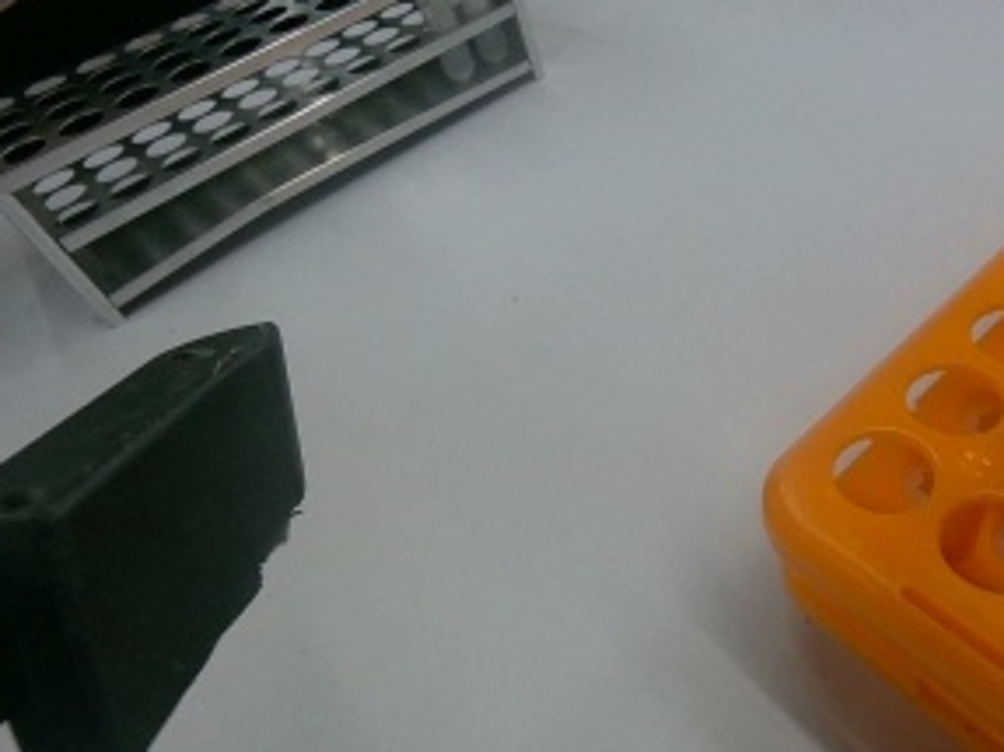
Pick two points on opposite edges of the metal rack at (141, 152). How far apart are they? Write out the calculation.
Physical size ~ 23.9 cm
Edges: (22, 226), (521, 4)
Size in the image = sqrt((521 - 22)**2 + (226 - 4)**2) = 546 px
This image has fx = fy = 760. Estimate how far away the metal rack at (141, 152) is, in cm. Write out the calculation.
Depth = focal length * physical size / size in the image = 760 * 23.9 / 546 = 33.3 cm
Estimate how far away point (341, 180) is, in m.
0.375
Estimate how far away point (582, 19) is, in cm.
45.7
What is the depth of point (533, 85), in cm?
40.5
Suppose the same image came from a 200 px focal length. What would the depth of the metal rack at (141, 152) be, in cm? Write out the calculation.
Depth = focal length * physical size / size in the image = 200 * 23.9 / 546 = 8.8 cm
